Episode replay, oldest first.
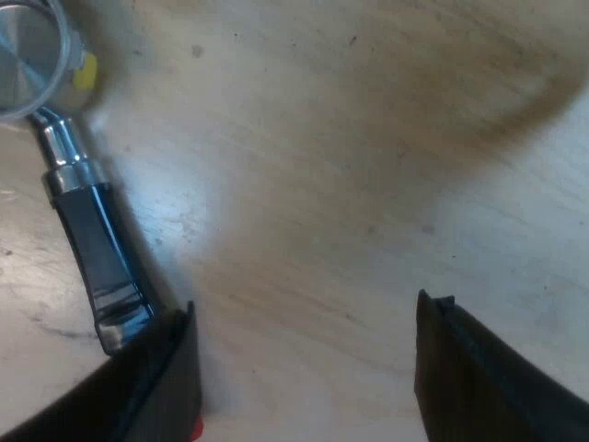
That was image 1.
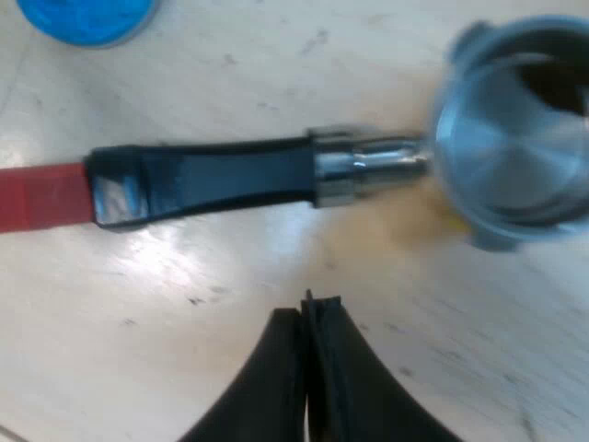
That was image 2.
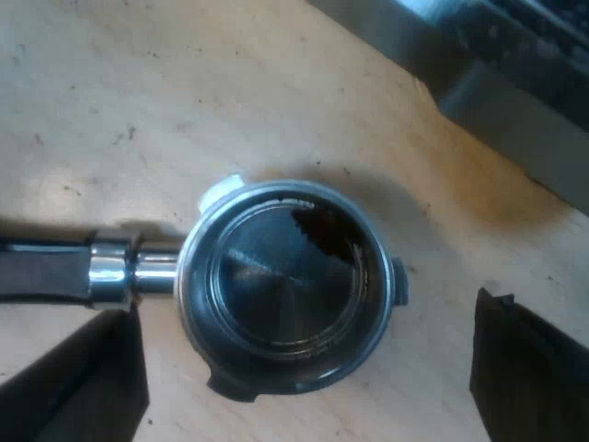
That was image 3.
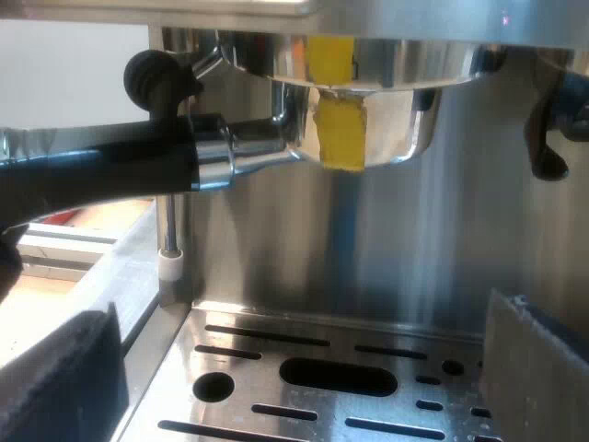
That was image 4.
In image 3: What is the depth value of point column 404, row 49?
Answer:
about 153 millimeters
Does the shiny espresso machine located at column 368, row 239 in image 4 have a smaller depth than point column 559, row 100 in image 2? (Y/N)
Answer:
N
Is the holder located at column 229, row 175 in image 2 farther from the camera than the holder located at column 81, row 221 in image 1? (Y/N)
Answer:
N
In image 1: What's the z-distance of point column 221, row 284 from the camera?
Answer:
about 269 millimeters
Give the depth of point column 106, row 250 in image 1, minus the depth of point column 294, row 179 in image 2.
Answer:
67 millimeters
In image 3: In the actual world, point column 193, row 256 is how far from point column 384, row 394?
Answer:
about 87 millimeters
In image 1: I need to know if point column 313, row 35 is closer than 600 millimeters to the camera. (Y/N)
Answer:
Y
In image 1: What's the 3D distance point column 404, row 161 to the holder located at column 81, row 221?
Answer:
about 149 millimeters
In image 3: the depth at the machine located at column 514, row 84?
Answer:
about 133 millimeters
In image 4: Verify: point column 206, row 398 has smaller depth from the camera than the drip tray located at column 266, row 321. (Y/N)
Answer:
Y
